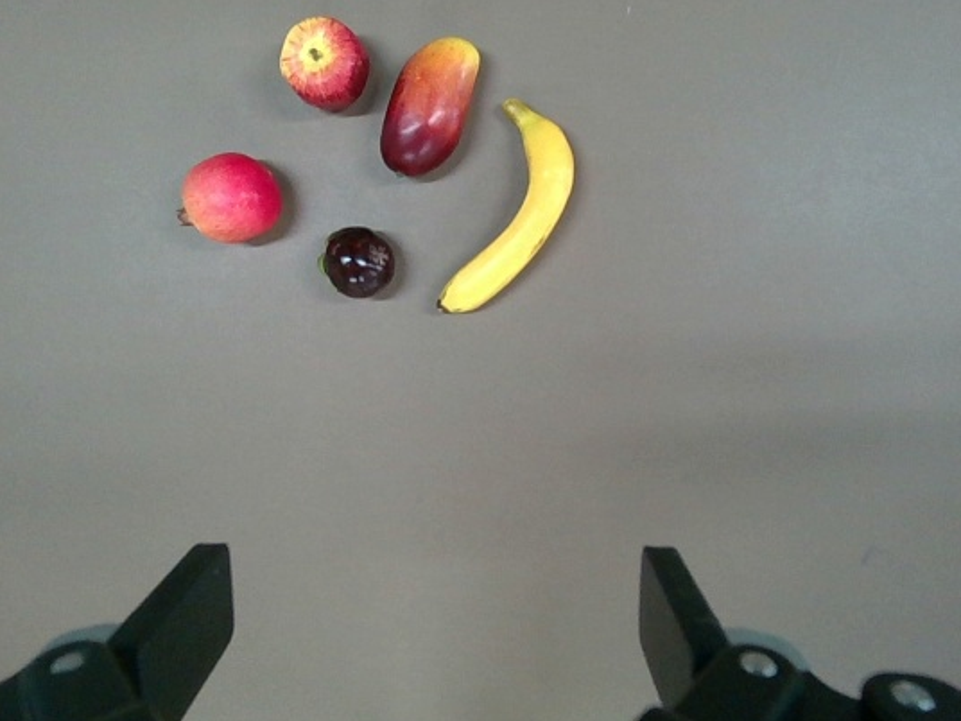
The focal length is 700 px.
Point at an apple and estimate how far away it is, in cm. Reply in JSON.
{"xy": [323, 61], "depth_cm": 55.4}
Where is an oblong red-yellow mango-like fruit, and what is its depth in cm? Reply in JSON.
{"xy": [427, 110], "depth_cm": 55.8}
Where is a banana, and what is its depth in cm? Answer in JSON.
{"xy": [502, 259], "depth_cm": 58.1}
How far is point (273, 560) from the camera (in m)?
0.654
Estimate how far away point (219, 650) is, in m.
0.145
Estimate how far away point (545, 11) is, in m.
0.602
